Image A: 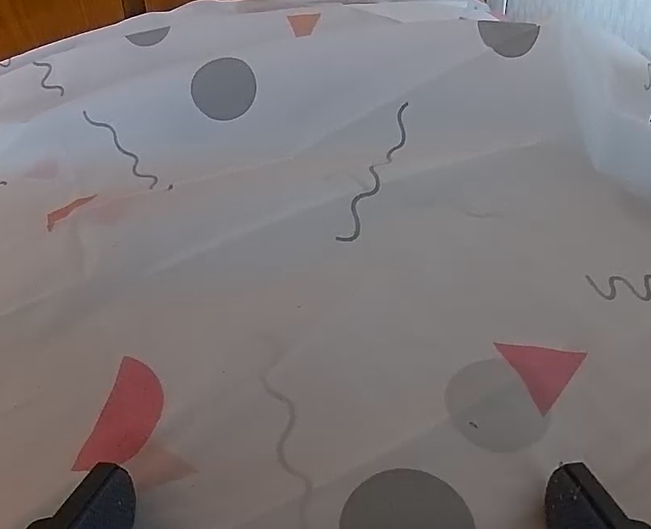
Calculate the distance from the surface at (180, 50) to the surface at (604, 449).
about 30.5 centimeters
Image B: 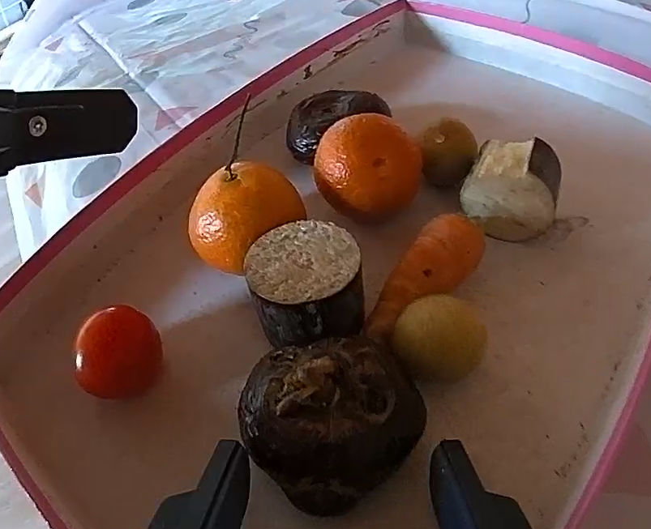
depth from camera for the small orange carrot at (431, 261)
about 15.0 centimeters
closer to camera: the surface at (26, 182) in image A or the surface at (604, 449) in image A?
the surface at (604, 449) in image A
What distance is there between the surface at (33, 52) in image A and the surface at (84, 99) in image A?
about 20.5 centimeters
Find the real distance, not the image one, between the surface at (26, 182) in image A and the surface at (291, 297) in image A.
about 17.4 centimeters
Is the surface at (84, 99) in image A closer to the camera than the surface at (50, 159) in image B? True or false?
false
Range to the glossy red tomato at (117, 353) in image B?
about 13.9 centimeters
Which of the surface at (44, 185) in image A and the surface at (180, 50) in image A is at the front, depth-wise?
the surface at (44, 185) in image A
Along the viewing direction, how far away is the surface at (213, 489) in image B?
about 8.7 centimeters
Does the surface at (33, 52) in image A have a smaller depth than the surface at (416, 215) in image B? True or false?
false
